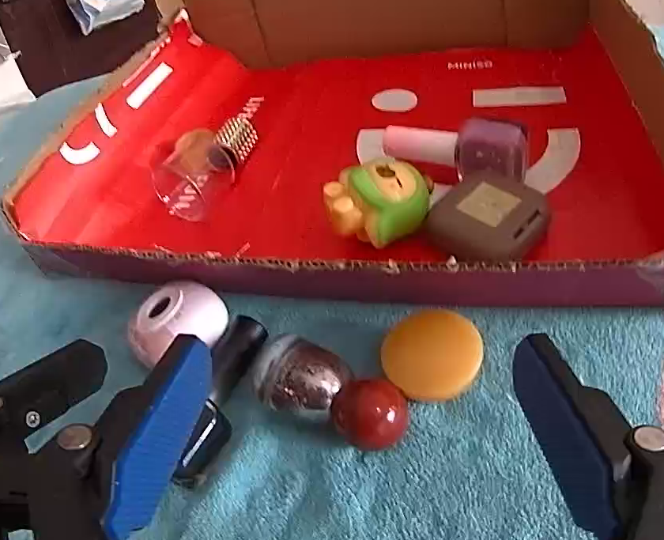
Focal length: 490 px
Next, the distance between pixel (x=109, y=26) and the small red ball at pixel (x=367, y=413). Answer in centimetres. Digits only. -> 123.1
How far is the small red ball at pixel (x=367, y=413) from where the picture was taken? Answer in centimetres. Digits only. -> 15.9
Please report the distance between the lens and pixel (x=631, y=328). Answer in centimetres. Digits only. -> 17.2
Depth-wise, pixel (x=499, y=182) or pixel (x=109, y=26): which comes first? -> pixel (x=499, y=182)
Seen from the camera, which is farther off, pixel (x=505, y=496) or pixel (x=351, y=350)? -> pixel (x=351, y=350)
